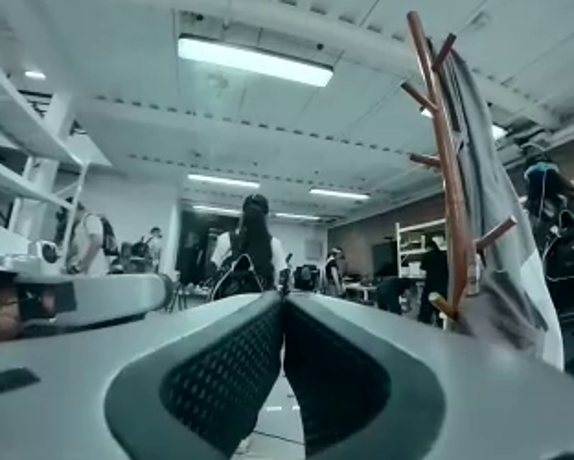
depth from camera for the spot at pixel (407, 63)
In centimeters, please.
123.4 cm
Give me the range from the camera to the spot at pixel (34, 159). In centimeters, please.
132.6 cm
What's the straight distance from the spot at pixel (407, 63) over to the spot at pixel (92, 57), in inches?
76.0 in
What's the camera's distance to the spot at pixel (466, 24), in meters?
1.009 m
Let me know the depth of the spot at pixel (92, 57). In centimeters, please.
131.1 cm
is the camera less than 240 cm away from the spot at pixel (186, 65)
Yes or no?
Yes
